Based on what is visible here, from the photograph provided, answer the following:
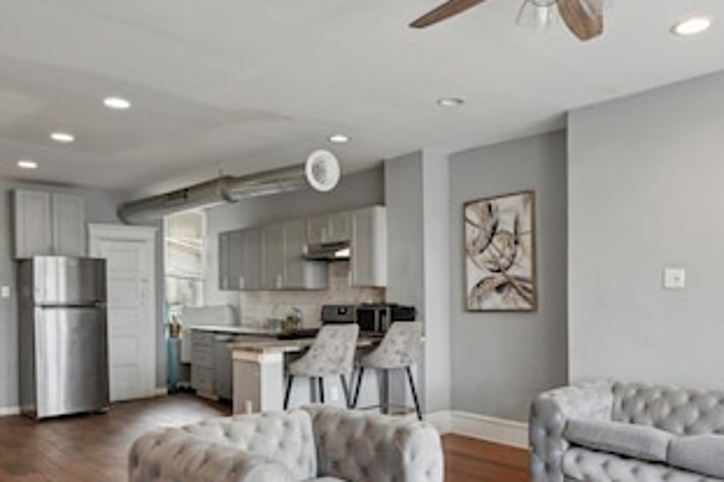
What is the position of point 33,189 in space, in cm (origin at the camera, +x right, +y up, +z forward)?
(-355, 50, 721)

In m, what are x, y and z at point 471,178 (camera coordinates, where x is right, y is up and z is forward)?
(0.99, 0.53, 5.50)

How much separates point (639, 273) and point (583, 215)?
58 centimetres

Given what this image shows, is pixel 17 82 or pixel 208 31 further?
pixel 17 82

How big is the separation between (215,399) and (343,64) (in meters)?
4.98

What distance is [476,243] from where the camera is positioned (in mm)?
5380

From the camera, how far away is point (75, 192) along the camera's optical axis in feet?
25.0

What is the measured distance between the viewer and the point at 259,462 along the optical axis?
2.08 meters

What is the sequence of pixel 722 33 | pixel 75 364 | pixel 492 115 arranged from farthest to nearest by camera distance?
pixel 75 364 → pixel 492 115 → pixel 722 33

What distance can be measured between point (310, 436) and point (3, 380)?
533 centimetres

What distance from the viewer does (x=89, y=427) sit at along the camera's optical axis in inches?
238

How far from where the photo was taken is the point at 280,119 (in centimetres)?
476

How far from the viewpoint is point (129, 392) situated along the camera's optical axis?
7.50m

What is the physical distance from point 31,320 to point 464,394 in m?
4.57

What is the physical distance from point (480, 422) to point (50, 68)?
13.2 ft

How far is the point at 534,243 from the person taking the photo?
4921 mm

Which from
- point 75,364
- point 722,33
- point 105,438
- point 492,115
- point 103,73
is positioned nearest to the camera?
point 722,33

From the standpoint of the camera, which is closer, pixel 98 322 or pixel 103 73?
pixel 103 73

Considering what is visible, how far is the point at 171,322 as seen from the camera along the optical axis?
877 cm

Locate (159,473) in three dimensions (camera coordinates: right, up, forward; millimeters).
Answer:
(-766, -902, 2338)

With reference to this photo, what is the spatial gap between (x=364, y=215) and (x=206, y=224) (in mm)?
3690

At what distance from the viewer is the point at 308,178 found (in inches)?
214

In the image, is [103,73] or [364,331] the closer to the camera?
[103,73]
